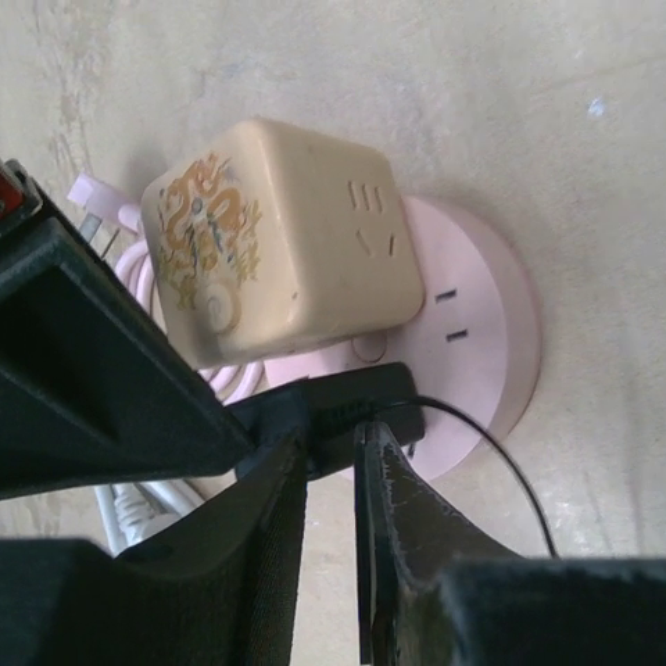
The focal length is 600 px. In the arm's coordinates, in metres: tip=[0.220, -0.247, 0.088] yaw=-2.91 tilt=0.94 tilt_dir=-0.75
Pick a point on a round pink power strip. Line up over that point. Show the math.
Round pink power strip: at (468, 346)
Spot straight below the gripper: (427, 407)
Offset right in the picture ≈ 0.010 m
Offset up in the picture ≈ 0.019 m
Picture right, in the arm's axes = (cos(yaw), sin(yaw)) = (cos(-2.91), sin(-2.91)) = (-0.973, -0.230)
Picture up, in the arm's axes = (-sin(yaw), cos(yaw)) = (0.230, -0.973)
Move = offset right × picture right + offset up × picture up = 0.010 × (-0.973, -0.230) + 0.019 × (0.230, -0.973) = (-0.005, -0.021) m
New position = tip + move = (0.220, -0.247) + (-0.005, -0.021) = (0.215, -0.268) m
Distance to move = √((-0.005)² + (-0.021)²) = 0.022 m
Lined up to begin with (within 0.02 m)? 0.022 ≥ 0.02, so no
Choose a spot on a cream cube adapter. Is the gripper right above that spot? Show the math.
Cream cube adapter: at (275, 229)
Spot straight below the gripper: (427, 407)
Offset right in the picture ≈ -0.012 m
Offset up in the picture ≈ 0.050 m
Picture right, in the arm's axes = (cos(yaw), sin(yaw)) = (cos(-2.91), sin(-2.91)) = (-0.973, -0.230)
Picture up, in the arm's axes = (-sin(yaw), cos(yaw)) = (0.230, -0.973)
Move = offset right × picture right + offset up × picture up = -0.012 × (-0.973, -0.230) + 0.050 × (0.230, -0.973) = (0.023, -0.046) m
New position = tip + move = (0.220, -0.247) + (0.023, -0.046) = (0.243, -0.293) m
Distance to move = √(0.023² + (-0.046)²) = 0.051 m
Lined up (within 0.02 m)? 0.051 ≥ 0.02, so no
